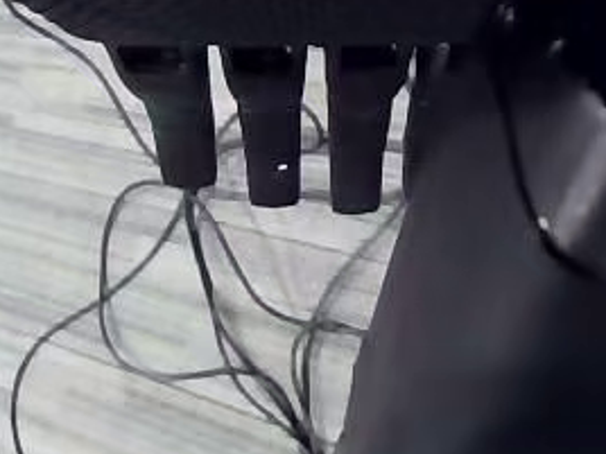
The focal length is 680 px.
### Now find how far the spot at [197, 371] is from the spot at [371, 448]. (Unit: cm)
Around 73.7 cm.

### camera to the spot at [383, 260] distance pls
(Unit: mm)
Close to 699 mm.

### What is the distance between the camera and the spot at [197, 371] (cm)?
About 80.9 cm from the camera.

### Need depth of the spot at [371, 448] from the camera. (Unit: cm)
It's about 9.7 cm away.

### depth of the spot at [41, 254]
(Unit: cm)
94.2 cm from the camera.

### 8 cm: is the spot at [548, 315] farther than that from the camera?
No

